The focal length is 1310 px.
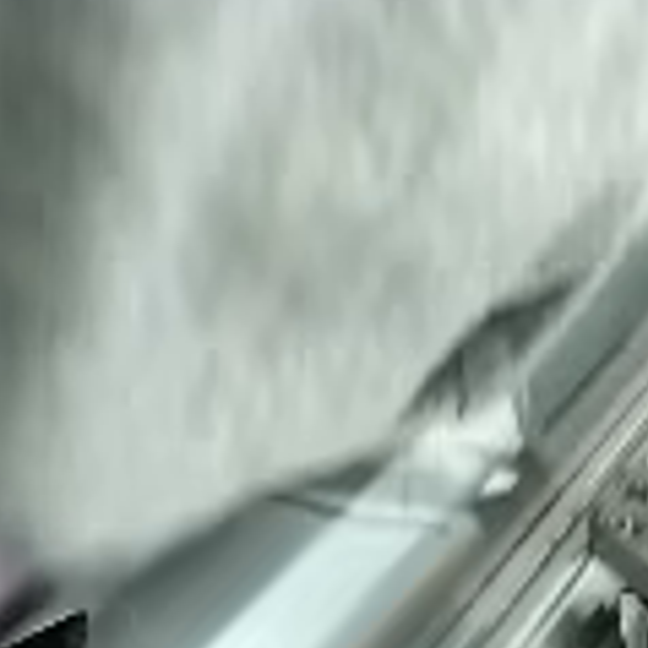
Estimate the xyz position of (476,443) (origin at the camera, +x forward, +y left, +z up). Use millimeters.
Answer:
(382, -45, -35)

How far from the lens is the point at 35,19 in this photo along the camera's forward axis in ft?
0.618

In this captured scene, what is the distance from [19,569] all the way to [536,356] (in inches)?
8.14

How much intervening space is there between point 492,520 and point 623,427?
0.313 ft

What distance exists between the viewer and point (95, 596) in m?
0.253

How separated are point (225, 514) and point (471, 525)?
0.136 meters

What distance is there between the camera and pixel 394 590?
0.362m

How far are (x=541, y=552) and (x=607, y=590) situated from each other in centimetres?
13.0

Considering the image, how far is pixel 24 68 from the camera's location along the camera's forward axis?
7.45 inches

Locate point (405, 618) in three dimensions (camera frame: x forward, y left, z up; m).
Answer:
(0.376, -0.024, -0.086)

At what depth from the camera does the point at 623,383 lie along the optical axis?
0.499 m

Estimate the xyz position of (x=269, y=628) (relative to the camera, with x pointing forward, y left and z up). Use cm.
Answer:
(30.7, 1.3, -7.3)

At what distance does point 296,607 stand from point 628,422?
0.707 ft

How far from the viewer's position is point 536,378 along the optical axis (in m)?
0.408

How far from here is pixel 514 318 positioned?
376mm

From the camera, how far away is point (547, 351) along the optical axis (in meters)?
0.406

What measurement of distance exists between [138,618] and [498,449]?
0.162 m

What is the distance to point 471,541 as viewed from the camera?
40.1 cm
